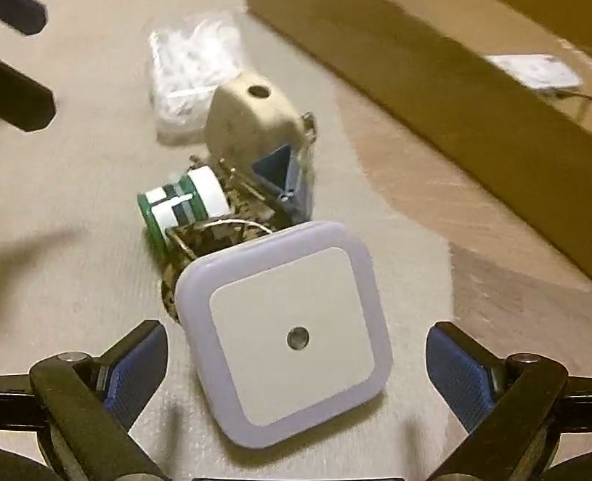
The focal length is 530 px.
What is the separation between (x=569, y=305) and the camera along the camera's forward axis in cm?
23.0

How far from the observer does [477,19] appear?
0.390 metres

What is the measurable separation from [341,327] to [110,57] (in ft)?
0.781

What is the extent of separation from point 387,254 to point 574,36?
0.940 feet

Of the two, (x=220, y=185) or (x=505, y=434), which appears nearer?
(x=505, y=434)

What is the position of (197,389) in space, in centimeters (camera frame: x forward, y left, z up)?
(19.2, 3.6, -5.5)

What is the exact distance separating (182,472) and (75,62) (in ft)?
0.825

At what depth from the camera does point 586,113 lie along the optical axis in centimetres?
32.7

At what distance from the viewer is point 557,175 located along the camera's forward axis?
22.8 cm

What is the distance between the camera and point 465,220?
0.843 ft

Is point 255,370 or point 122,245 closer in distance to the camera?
point 255,370

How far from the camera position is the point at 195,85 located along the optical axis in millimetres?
265

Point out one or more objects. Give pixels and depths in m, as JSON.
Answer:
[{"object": "cream tape measure", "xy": [255, 119], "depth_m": 0.221}, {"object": "green-white bottle", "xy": [174, 206], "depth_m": 0.208}, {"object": "low open cardboard box", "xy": [481, 133], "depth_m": 0.253}, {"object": "square white night light", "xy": [288, 338], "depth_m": 0.167}]

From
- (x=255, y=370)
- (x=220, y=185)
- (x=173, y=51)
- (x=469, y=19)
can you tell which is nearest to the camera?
(x=255, y=370)

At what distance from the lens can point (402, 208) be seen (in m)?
0.257

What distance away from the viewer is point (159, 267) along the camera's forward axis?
0.223 m

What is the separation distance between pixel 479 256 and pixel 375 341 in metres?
0.090

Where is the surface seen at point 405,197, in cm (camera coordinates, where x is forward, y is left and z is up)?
(26.2, -5.4, 2.1)
